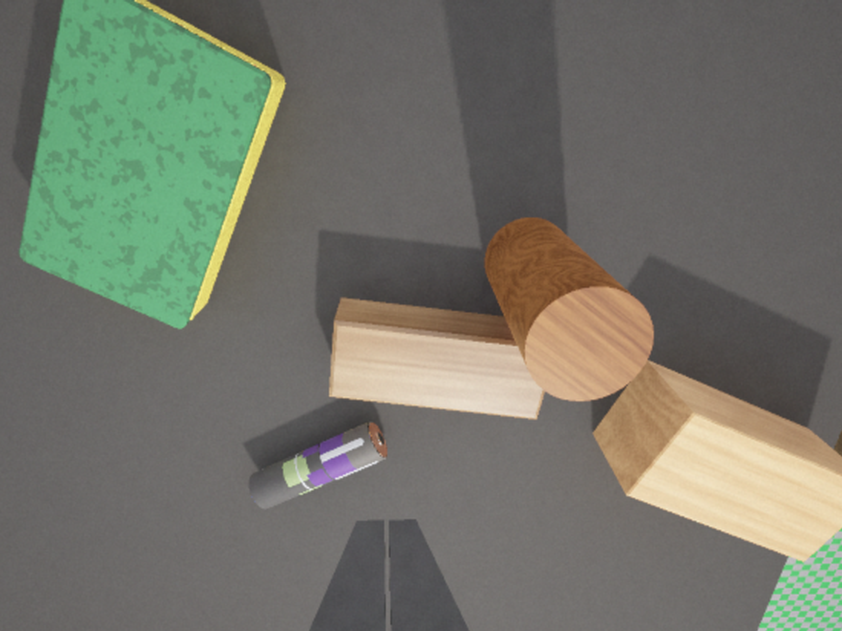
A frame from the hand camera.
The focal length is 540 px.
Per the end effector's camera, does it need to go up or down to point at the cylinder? up
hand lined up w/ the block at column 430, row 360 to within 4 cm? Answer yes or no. Yes
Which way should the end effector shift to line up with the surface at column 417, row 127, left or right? right
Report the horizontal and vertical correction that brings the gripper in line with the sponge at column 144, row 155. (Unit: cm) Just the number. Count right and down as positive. (-7.6, -7.3)
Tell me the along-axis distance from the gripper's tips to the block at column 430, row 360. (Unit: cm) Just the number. 9.1
